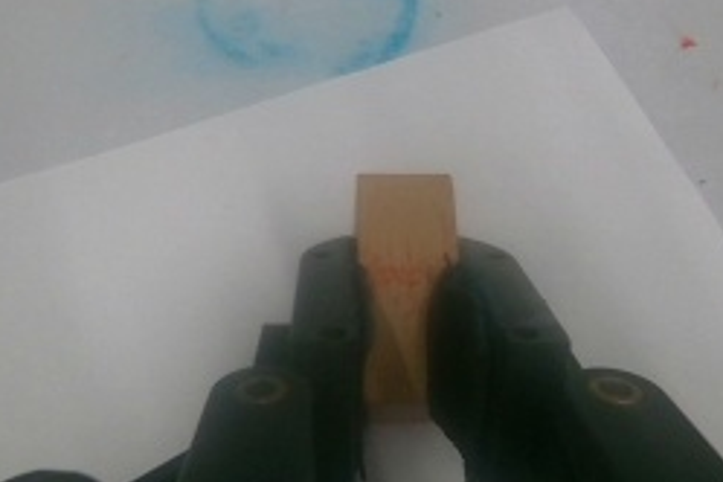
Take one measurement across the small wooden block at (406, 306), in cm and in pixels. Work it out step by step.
True size ≈ 3.8 cm
Edge pixels: (406, 175), (406, 422)
Size in the image = 422 - 175 = 247 px
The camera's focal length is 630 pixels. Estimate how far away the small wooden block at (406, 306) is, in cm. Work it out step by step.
Distance = focal length · true size / size in the image = 630 · 3.8 / 247 = 9.7 cm
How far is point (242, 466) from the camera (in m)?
0.061
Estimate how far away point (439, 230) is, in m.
0.096
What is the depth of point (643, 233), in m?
0.123
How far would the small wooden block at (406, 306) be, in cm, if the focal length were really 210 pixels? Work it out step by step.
Distance = focal length · true size / size in the image = 210 · 3.8 / 247 = 3.2 cm
